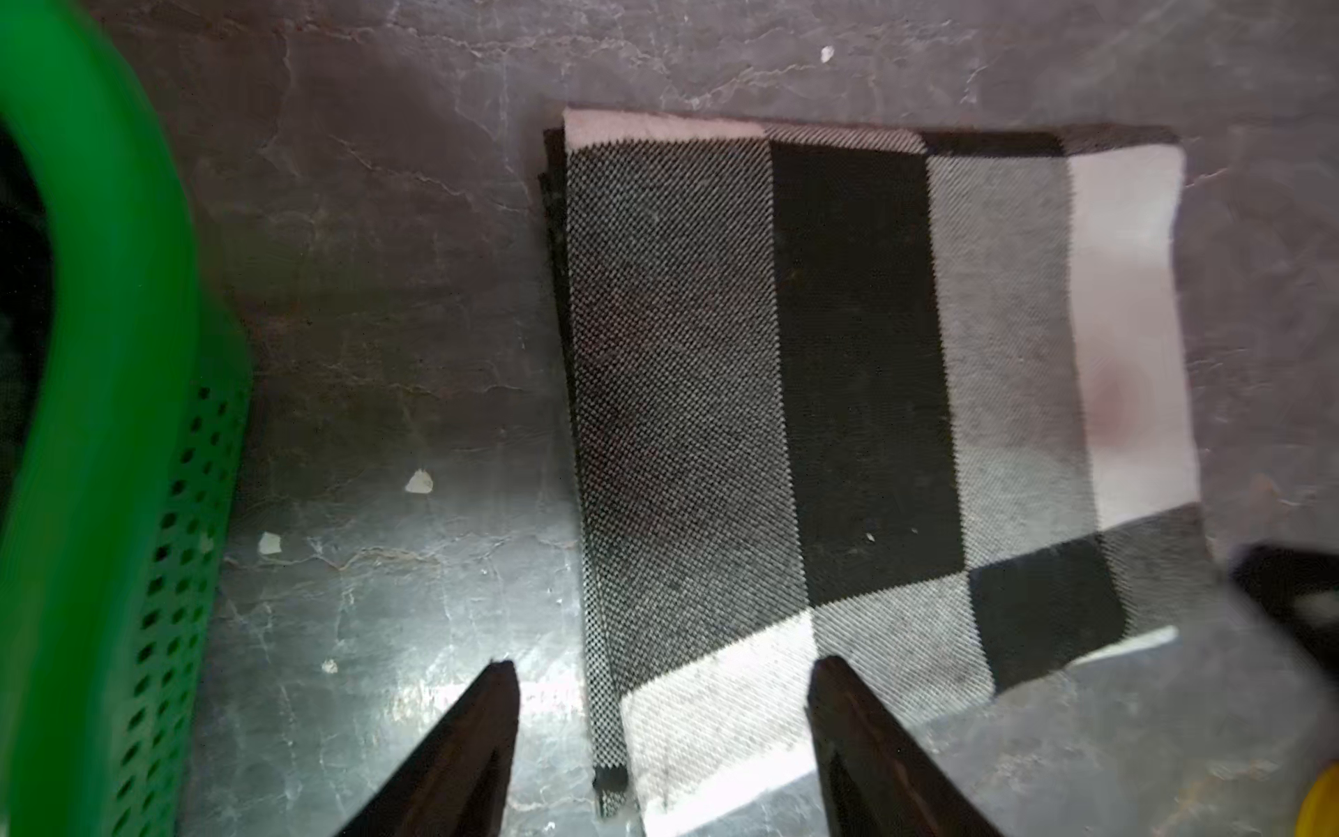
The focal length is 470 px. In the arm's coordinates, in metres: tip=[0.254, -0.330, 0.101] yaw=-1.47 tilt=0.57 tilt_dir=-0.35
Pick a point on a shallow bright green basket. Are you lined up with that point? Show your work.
Shallow bright green basket: at (123, 486)
Where the gripper would land: (608, 573)
Offset right in the image: about -0.084 m
Offset up in the image: about 0.040 m
Image right, in the arm's axes = (cos(yaw), sin(yaw)) = (cos(-1.47), sin(-1.47)) = (0.101, -0.995)
Image up, in the arm's axes = (-sin(yaw), cos(yaw)) = (0.995, 0.101)
Move = offset right * image right + offset up * image up = -0.084 * (0.101, -0.995) + 0.040 * (0.995, 0.101) = (0.031, 0.088) m
Goal = tip + move = (0.254, -0.330) + (0.031, 0.088) = (0.285, -0.242) m
Distance to move = sqrt(0.031^2 + 0.088^2) = 0.093 m
Lined up (within 0.02 m)? 0.093 >= 0.02, so no
